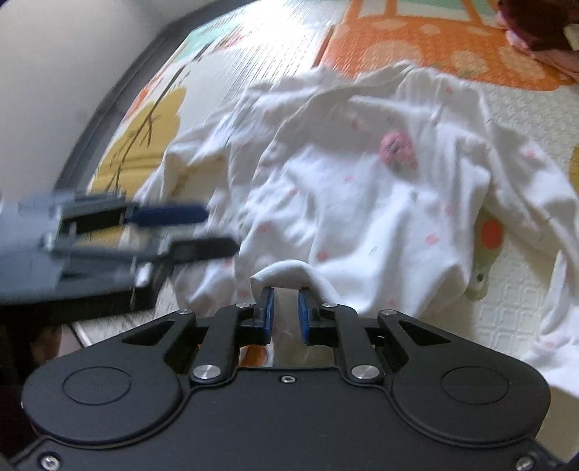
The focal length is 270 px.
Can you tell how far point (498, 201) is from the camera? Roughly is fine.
approximately 149 mm
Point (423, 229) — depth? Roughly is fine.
approximately 158 mm
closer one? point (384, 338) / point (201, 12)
point (384, 338)
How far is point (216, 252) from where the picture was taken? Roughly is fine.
approximately 143 mm
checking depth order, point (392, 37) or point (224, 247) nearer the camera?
point (224, 247)
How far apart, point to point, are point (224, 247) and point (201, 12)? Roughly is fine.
approximately 1860 mm
